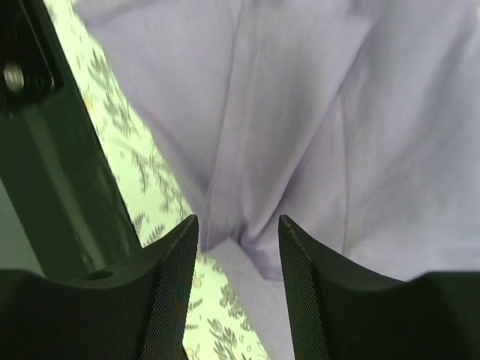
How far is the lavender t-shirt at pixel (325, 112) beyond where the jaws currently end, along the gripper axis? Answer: 0.081 meters
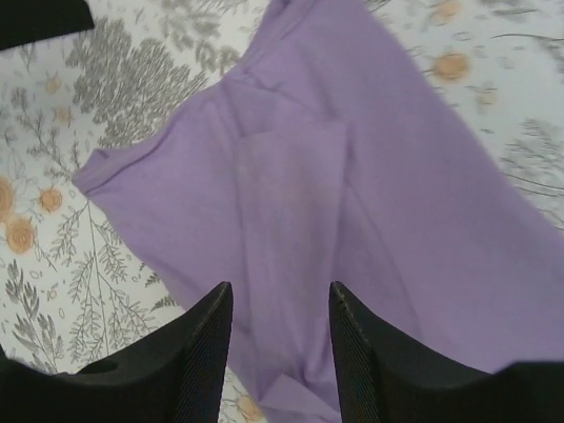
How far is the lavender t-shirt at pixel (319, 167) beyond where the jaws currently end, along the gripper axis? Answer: 0.128 meters
